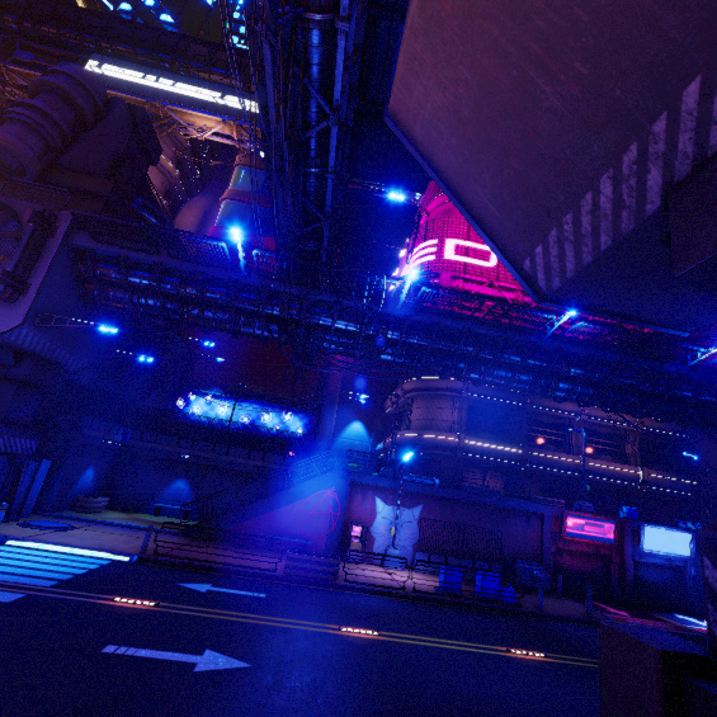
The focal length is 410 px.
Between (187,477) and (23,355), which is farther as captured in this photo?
(187,477)

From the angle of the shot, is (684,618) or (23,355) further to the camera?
(684,618)

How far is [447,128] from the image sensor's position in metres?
7.12

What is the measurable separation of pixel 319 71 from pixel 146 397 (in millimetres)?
26564

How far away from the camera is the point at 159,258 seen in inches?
750

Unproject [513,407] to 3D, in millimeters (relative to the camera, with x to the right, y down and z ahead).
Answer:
(12638, 4016, 32575)

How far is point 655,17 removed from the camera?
400 centimetres

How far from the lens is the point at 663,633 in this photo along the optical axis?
3.71m

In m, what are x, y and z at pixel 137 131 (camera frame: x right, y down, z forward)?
(-16.00, -16.53, 30.14)

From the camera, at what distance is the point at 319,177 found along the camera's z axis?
15.1 metres

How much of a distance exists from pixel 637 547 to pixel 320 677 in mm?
24789

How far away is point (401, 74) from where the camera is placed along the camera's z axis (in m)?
7.35

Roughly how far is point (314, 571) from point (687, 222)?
16722 millimetres

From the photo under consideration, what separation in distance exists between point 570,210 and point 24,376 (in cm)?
2270

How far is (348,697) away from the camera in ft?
25.7

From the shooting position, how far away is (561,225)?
20.4ft

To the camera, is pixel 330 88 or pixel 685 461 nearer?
pixel 330 88

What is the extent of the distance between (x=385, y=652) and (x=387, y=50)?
1948cm

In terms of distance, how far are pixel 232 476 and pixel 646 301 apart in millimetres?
27609

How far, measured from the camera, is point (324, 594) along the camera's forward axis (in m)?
15.2

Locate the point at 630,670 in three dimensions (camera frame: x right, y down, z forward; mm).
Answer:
(2325, 2666, 3386)

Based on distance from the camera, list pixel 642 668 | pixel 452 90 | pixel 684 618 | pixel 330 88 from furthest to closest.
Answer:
pixel 684 618 → pixel 330 88 → pixel 452 90 → pixel 642 668

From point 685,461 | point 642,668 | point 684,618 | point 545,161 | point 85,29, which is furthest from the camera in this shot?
point 85,29
